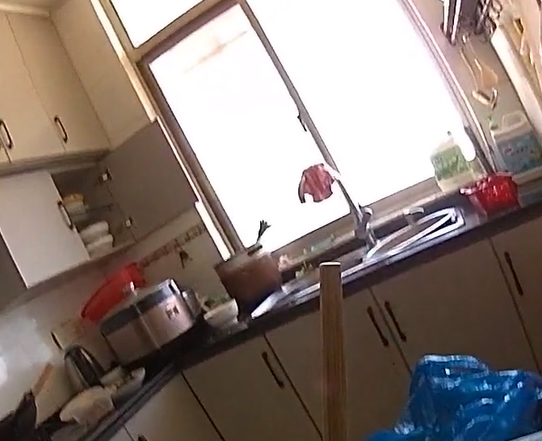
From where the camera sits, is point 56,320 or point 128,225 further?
point 128,225

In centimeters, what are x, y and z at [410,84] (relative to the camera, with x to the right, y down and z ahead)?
(52.6, -56.1, 187.5)

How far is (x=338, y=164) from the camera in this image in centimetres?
201.4

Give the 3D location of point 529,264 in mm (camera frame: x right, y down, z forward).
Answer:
(698, 89, 1223)

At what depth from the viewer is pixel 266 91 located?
208.0 centimetres

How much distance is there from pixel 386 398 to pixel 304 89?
49.97 inches

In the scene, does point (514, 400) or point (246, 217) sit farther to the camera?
point (246, 217)

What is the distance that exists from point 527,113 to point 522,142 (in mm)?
104

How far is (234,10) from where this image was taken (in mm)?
2074

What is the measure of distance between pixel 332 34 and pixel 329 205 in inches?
28.57

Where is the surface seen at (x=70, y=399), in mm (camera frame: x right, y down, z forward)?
(-807, 650, 1755)

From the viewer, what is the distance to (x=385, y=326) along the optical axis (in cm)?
138.5

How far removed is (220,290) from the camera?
6.966 ft

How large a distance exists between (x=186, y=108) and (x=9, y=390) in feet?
4.537

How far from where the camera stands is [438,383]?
82.1cm

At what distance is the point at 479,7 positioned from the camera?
1362mm

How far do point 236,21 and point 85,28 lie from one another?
0.752m

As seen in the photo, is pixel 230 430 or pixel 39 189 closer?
pixel 230 430

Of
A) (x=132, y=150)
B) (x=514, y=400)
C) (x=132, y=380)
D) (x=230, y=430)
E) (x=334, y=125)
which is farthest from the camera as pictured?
(x=132, y=150)

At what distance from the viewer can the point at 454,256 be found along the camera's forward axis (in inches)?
51.05

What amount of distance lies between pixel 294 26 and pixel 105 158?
1009 millimetres

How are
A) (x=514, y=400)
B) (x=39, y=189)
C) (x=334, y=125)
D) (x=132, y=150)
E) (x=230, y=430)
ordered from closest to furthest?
(x=514, y=400) → (x=230, y=430) → (x=39, y=189) → (x=334, y=125) → (x=132, y=150)

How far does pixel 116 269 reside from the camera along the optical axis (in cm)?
227.5
